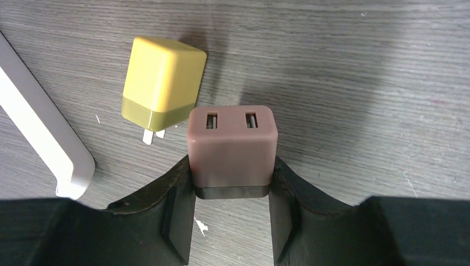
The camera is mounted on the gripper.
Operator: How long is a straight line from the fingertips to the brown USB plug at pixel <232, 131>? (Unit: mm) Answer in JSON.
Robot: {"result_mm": 48}
